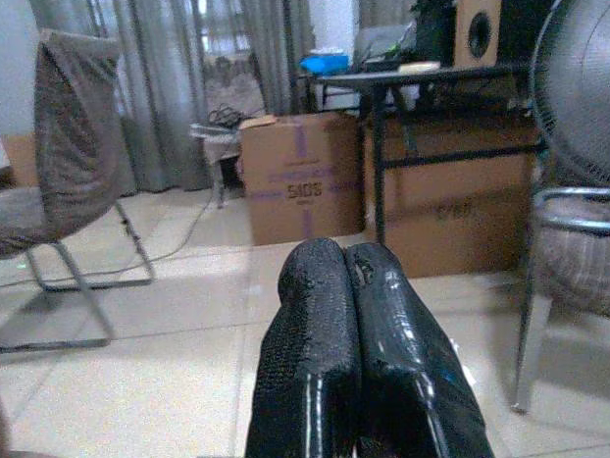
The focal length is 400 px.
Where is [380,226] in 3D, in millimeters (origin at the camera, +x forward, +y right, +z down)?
(1118, 208, -8)

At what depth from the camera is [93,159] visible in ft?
3.70

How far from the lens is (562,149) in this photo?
792 mm

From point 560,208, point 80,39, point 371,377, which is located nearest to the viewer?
point 371,377

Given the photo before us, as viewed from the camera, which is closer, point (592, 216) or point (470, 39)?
point (592, 216)

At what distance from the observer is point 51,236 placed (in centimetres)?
106.9

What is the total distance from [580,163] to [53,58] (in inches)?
45.64

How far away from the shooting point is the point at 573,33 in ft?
2.30

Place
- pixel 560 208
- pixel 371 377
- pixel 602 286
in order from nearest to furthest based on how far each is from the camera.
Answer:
pixel 371 377, pixel 602 286, pixel 560 208

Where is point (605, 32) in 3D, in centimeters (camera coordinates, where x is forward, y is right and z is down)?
(66.2, 50.2, -32.8)

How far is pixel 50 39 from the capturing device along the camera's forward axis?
90.9cm

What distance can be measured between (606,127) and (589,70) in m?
0.11

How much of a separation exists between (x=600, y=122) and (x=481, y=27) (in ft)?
1.53

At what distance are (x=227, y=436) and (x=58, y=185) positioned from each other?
0.75m

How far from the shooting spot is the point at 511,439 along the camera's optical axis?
813 millimetres

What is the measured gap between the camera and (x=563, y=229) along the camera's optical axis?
29.19 inches

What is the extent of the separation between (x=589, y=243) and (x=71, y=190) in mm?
1191

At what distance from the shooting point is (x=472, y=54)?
1.08 m

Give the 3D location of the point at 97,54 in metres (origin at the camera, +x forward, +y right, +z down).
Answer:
(1.064, -0.550, -0.463)

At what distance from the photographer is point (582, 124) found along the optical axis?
733 mm

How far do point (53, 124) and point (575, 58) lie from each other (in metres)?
1.14

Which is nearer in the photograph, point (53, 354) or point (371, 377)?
point (371, 377)

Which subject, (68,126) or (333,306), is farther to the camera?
(68,126)
